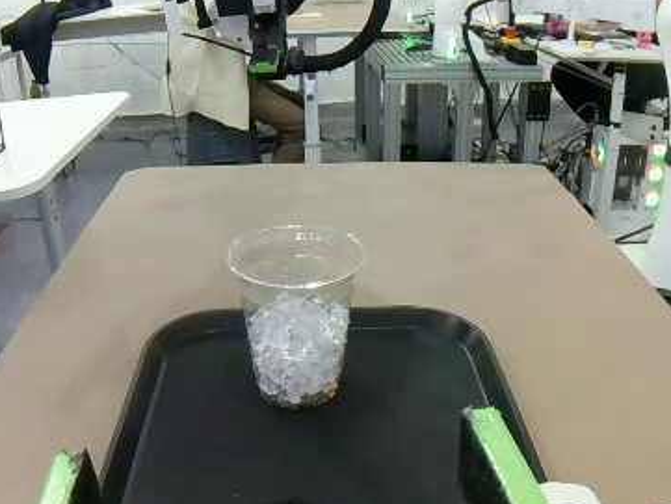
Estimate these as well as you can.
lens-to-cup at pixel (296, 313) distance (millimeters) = 409
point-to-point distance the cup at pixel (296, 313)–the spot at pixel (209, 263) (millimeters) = 273
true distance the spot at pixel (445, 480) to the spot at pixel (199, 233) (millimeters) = 419
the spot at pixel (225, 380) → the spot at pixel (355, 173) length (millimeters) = 450
